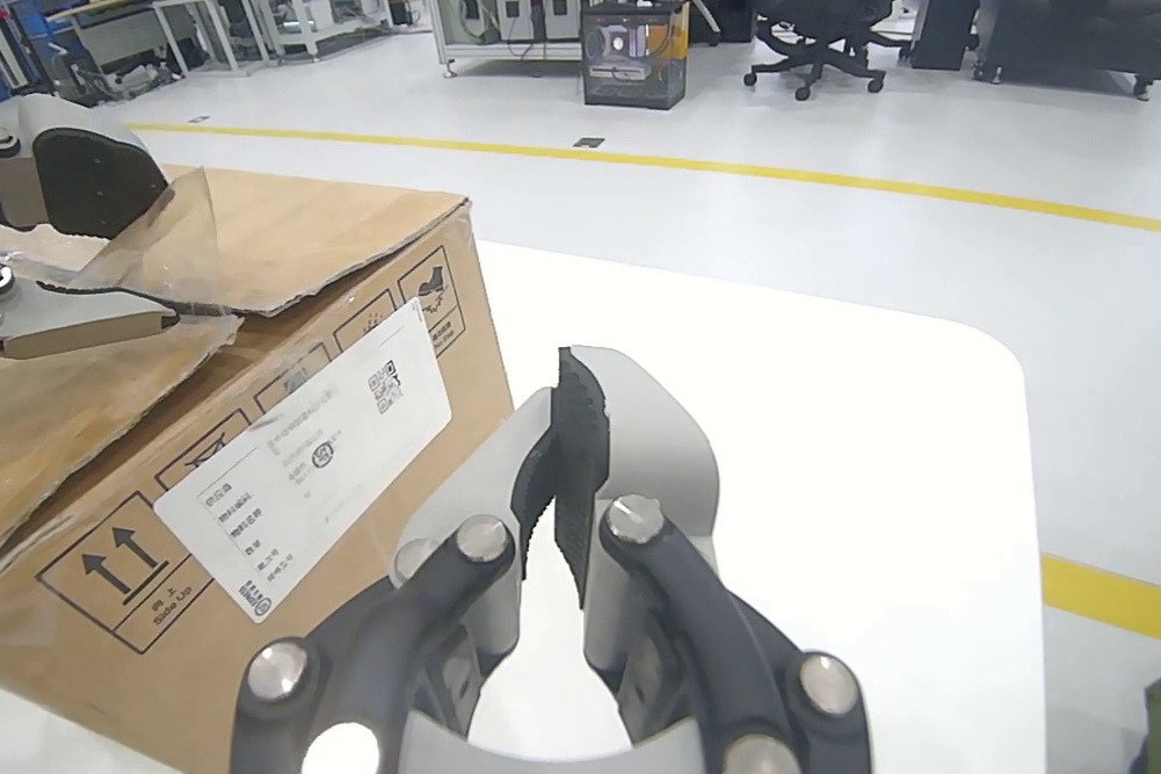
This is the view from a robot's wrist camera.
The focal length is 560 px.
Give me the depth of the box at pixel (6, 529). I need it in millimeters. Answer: about 138 mm
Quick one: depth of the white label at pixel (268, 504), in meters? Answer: about 0.206 m
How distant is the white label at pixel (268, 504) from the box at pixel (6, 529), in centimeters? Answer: about 7.6 cm
